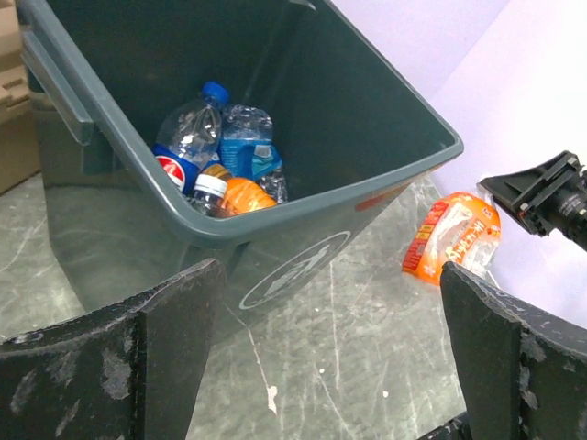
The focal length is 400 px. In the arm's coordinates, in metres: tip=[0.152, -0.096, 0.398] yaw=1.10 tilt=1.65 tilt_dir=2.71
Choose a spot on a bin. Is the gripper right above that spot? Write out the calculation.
Bin: at (123, 59)
Where the gripper would land: below the picture
Gap right in the picture: about -0.160 m
Gap up in the picture: about 0.271 m
Picture right, in the arm's axes = (cos(yaw), sin(yaw)) = (cos(1.10), sin(1.10)) = (0.454, 0.891)
Picture up, in the arm's axes = (-sin(yaw), cos(yaw)) = (-0.891, 0.454)
Move = gap right * picture right + gap up * picture up = -0.160 * (0.454, 0.891) + 0.271 * (-0.891, 0.454) = (-0.314, -0.020) m
New position = tip + move = (0.152, -0.096) + (-0.314, -0.020) = (-0.162, -0.116) m
Length of the move = sqrt((-0.314)^2 + (-0.020)^2) = 0.315 m
Lined up (within 0.02 m)? 0.315 >= 0.02, so no
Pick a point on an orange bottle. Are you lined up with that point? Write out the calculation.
Orange bottle: at (247, 199)
Where the gripper would land: below the picture
Gap right in the picture: about -0.002 m
Gap up in the picture: about 0.245 m
Picture right, in the arm's axes = (cos(yaw), sin(yaw)) = (cos(1.10), sin(1.10)) = (0.454, 0.891)
Picture up, in the arm's axes = (-sin(yaw), cos(yaw)) = (-0.891, 0.454)
Move = gap right * picture right + gap up * picture up = -0.002 * (0.454, 0.891) + 0.245 * (-0.891, 0.454) = (-0.219, 0.109) m
New position = tip + move = (0.152, -0.096) + (-0.219, 0.109) = (-0.067, 0.013) m
Length of the move = sqrt((-0.219)^2 + 0.109^2) = 0.245 m
Lined up (within 0.02 m)? 0.245 >= 0.02, so no
